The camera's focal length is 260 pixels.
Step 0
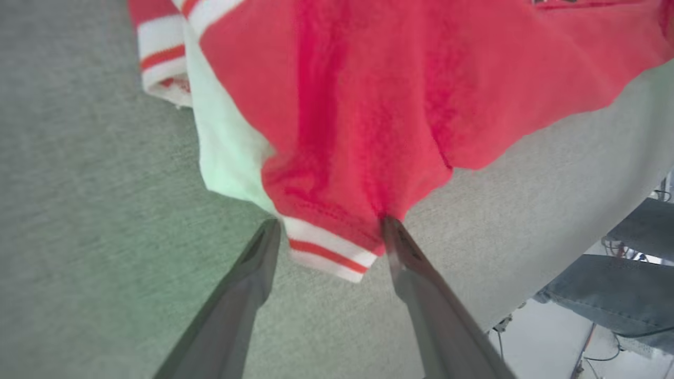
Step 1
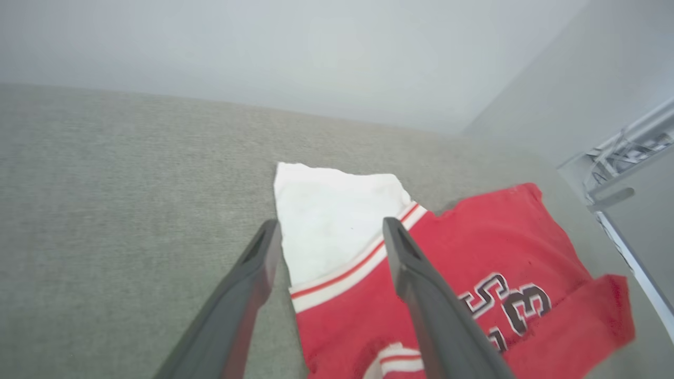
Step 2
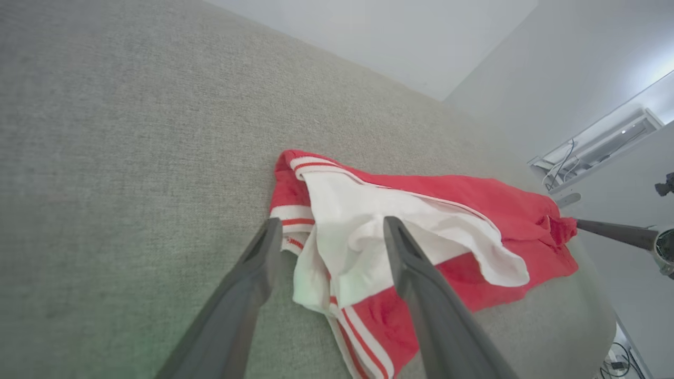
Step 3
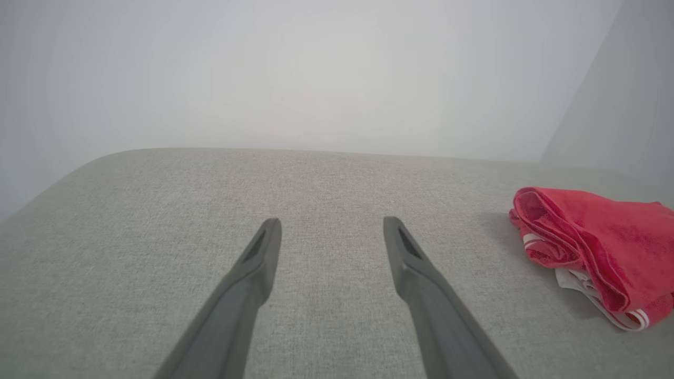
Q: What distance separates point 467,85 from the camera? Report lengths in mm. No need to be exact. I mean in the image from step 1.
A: Point 467,85 sits about 589 mm away.
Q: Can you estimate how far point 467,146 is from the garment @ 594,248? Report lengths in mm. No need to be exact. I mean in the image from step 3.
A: Looks like 511 mm.
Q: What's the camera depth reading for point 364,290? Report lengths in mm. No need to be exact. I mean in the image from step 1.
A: Roughly 205 mm.
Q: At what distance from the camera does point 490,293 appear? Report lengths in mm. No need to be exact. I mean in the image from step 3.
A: Estimated at 211 mm.
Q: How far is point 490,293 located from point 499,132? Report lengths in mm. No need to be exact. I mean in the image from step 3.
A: Straight line: 587 mm.
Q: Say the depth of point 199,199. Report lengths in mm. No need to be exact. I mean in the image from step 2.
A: That's 138 mm.
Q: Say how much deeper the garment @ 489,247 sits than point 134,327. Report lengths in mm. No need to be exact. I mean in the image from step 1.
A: The garment @ 489,247 is farther by 151 mm.
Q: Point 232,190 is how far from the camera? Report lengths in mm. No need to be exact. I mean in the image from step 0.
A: Around 102 mm.
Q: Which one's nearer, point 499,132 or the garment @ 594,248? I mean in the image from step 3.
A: Pretty sure it's the garment @ 594,248.
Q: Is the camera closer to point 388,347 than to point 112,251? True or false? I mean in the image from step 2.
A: False.
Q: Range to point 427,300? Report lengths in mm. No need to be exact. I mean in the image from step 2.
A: 67 mm or so.
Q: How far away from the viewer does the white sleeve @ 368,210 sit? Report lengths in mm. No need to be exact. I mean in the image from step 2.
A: Approximately 145 mm.
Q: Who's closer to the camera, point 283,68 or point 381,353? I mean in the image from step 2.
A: Point 381,353, I think.
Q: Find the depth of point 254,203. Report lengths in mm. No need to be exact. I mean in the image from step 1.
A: Approximately 223 mm.
